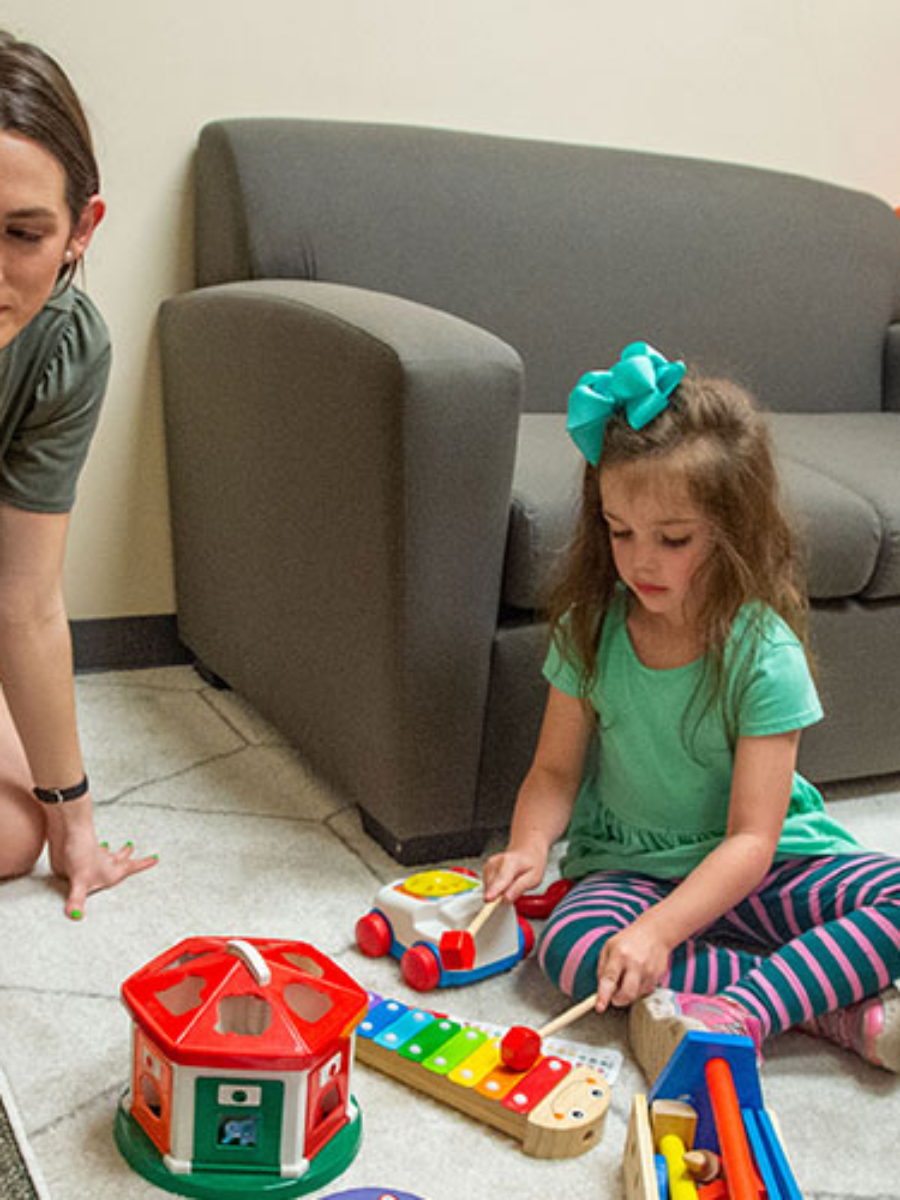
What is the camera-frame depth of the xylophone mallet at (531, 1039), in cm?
118.8
